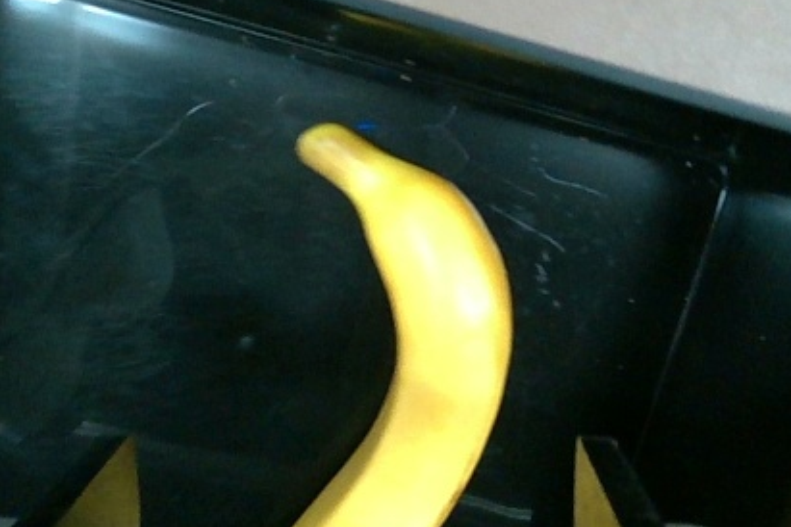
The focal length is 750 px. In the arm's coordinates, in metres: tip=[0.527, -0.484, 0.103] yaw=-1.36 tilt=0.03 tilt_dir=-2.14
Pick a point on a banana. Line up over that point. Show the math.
Banana: pixel (408, 443)
Where the gripper would land: (367, 338)
Error right in the picture: about 0.013 m
Error up in the picture: about -0.021 m
Picture right, in the arm's axes = (cos(yaw), sin(yaw)) = (cos(-1.36), sin(-1.36)) = (0.209, -0.978)
Picture up, in the arm's axes = (-sin(yaw), cos(yaw)) = (0.978, 0.209)
Move = error right * picture right + error up * picture up = 0.013 * (0.209, -0.978) + (-0.021) * (0.978, 0.209) = (-0.018, -0.017) m
Target = tip + move = (0.527, -0.484) + (-0.018, -0.017) = (0.509, -0.501) m
Length of the move = sqrt((-0.018)^2 + (-0.017)^2) = 0.025 m
Lined up already (within 0.02 m)? 0.025 >= 0.02, so no
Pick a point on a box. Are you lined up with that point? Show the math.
Box: pixel (72, 231)
Where the gripper would land: (367, 338)
Error right in the picture: about -0.104 m
Error up in the picture: about 0.042 m
Picture right, in the arm's axes = (cos(yaw), sin(yaw)) = (cos(-1.36), sin(-1.36)) = (0.209, -0.978)
Picture up, in the arm's axes = (-sin(yaw), cos(yaw)) = (0.978, 0.209)
Move = error right * picture right + error up * picture up = -0.104 * (0.209, -0.978) + 0.042 * (0.978, 0.209) = (0.019, 0.110) m
Target = tip + move = (0.527, -0.484) + (0.019, 0.110) = (0.546, -0.374) m
Length of the move = sqrt(0.019^2 + 0.110^2) = 0.112 m
Lined up (within 0.02 m)? 0.112 >= 0.02, so no
